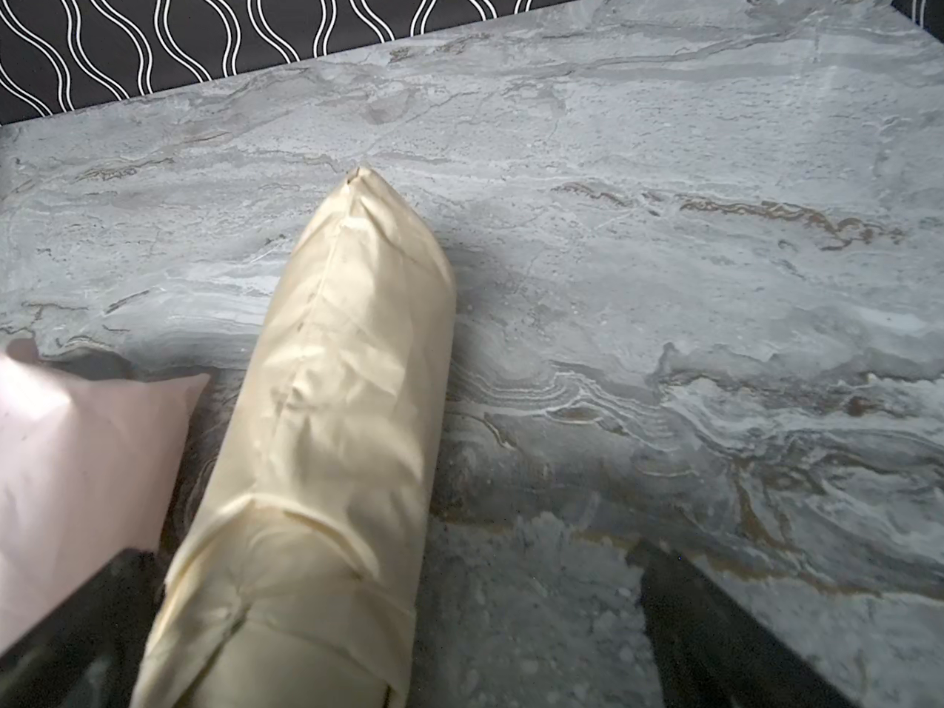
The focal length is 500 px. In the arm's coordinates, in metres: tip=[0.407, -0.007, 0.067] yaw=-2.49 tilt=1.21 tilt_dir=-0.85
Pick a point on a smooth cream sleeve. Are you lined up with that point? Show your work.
Smooth cream sleeve: pixel (276, 661)
Spot straight below the gripper: (443, 643)
Error right in the picture ≈ -0.025 m
Error up in the picture ≈ -0.011 m
Picture right, in the arm's axes = (cos(yaw), sin(yaw)) = (cos(-2.49), sin(-2.49)) = (-0.795, -0.606)
Picture up, in the arm's axes = (-sin(yaw), cos(yaw)) = (0.606, -0.795)
Move = error right * picture right + error up * picture up = -0.025 * (-0.795, -0.606) + (-0.011) * (0.606, -0.795) = (0.013, 0.024) m
Target = tip + move = (0.407, -0.007) + (0.013, 0.024) = (0.420, 0.017) m
Distance to move = sqrt(0.013^2 + 0.024^2) = 0.027 m
Lined up (within 0.02 m)? 0.027 >= 0.02, so no
